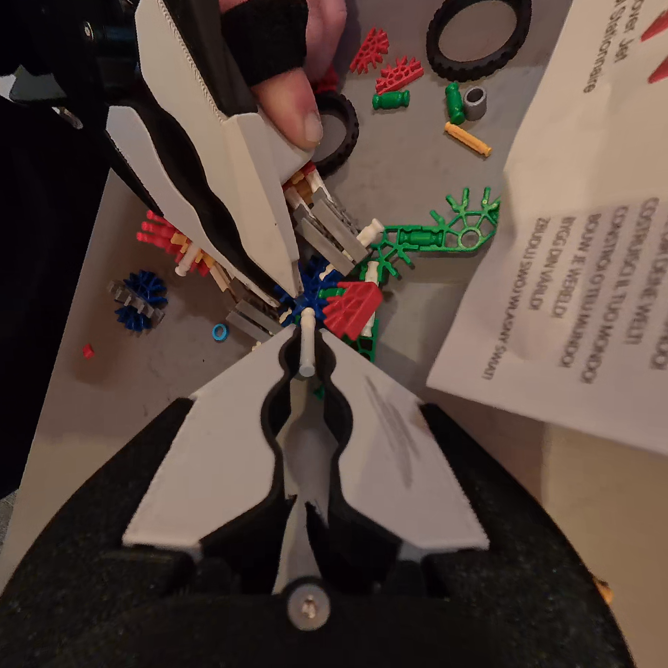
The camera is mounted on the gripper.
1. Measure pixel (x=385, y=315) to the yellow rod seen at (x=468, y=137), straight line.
3.3 in
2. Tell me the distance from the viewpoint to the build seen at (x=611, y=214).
2.5 in
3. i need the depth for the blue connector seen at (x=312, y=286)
6.5 in
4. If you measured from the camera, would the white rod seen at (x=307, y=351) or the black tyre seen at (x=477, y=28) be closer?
The white rod
